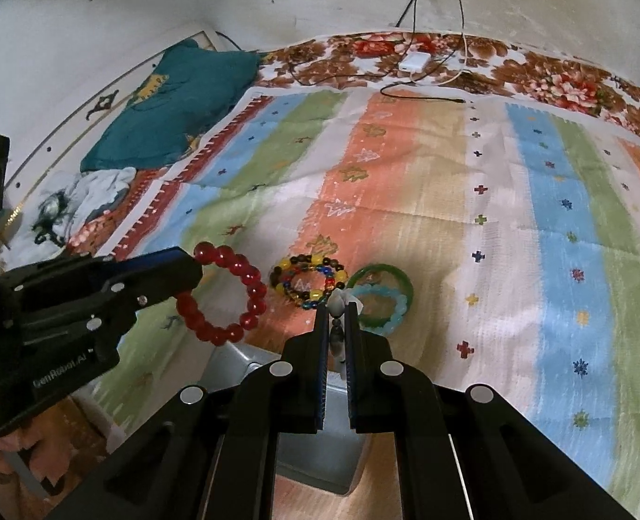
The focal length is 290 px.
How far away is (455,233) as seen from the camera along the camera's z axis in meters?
0.324

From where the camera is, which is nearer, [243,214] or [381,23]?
[243,214]

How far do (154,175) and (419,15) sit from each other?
931 mm

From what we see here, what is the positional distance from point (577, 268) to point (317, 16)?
108.7 cm

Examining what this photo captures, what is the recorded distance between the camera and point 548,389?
19.0 cm

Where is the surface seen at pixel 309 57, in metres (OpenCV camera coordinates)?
(-0.049, -0.676, 0.793)

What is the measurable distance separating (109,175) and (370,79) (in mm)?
755

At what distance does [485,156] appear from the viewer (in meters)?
0.395

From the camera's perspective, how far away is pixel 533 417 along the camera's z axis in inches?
7.05

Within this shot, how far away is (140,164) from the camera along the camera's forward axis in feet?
1.999

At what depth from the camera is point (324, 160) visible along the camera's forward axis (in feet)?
1.536

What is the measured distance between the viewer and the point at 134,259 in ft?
0.441

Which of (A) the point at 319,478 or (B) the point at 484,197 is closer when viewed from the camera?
(A) the point at 319,478

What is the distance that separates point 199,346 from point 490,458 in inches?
12.44

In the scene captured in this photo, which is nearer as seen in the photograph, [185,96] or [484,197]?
[484,197]

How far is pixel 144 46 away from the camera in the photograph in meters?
0.682

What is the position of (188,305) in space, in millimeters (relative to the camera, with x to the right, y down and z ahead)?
(-75, 26, 150)
